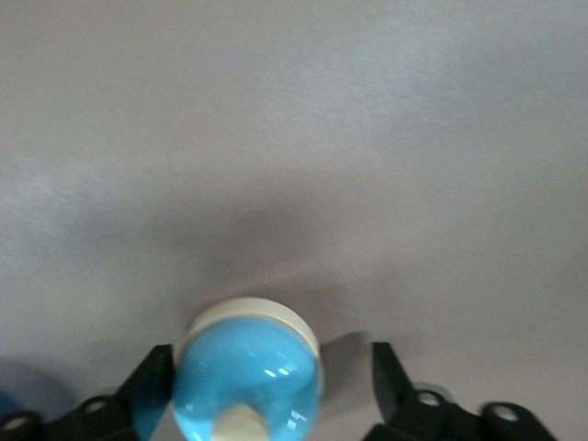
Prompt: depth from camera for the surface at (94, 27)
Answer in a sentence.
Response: From where the picture was taken, the surface at (94, 27) is about 13.6 cm away.

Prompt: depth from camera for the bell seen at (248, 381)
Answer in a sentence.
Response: From where the picture was taken, the bell seen at (248, 381) is about 12.8 cm away.

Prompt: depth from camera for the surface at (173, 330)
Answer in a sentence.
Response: From where the picture was taken, the surface at (173, 330) is about 15.9 cm away.

